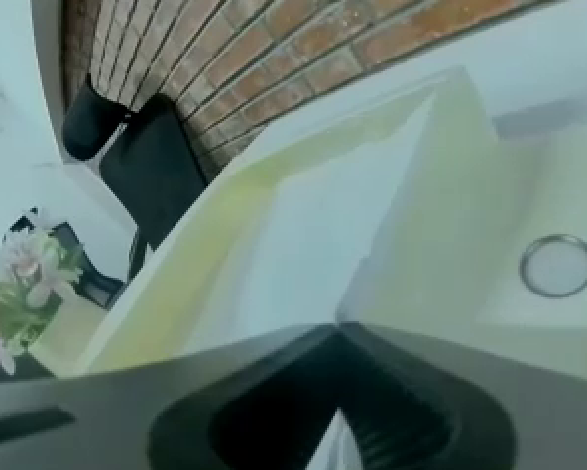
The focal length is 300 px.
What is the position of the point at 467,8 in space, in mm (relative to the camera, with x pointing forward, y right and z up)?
(250, 201, 261)

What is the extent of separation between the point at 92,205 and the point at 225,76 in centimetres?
281.1

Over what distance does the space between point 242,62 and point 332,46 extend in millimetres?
212

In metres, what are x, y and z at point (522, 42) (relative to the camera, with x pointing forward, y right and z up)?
(0.199, 0.222, 0.181)

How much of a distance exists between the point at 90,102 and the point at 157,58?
264 mm

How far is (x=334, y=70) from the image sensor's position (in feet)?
1.43

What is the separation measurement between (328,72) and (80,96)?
789 mm

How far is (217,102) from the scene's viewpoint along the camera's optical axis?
681mm

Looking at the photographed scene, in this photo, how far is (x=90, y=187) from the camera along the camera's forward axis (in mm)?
2685

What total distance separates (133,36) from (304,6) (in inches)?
21.92

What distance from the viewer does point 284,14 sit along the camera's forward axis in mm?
392

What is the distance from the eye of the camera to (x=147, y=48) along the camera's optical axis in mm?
654

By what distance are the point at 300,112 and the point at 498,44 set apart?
1.217ft

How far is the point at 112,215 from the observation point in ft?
9.26

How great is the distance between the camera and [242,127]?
27.97 inches

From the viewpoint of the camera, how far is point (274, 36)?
0.44 m

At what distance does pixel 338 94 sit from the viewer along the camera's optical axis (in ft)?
1.49

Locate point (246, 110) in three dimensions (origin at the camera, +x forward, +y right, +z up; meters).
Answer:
(0.646, -0.113, 0.282)
